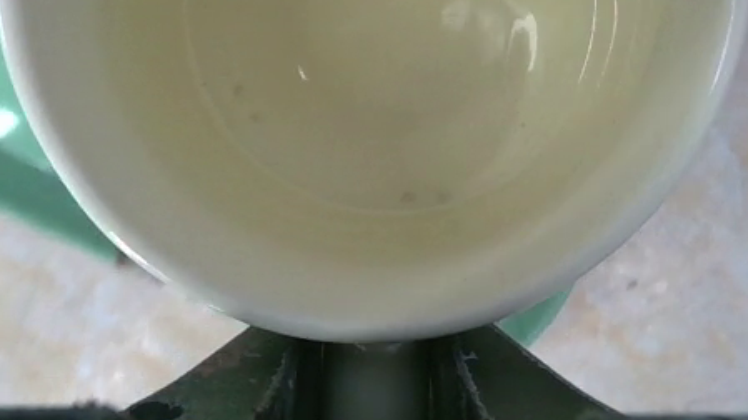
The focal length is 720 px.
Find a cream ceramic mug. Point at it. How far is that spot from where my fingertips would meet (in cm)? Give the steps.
Where the fingertips would meet: pixel (381, 269), depth ≈ 14.9 cm
Cream ceramic mug: pixel (372, 5), depth ≈ 12.9 cm
Forward = object depth − fingertip depth = 12.9 − 14.9 = -2.0 cm
Right of the fingertips ≈ -0.1 cm
Down from the fingertips ≈ -5.0 cm
Total distance = √(forward² + right² + down²) = √((-2.0)² + (-0.1)² + (-5.0)²) = 5.4 cm
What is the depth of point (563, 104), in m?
0.118
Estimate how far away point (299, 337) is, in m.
0.094
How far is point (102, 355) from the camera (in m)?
0.240
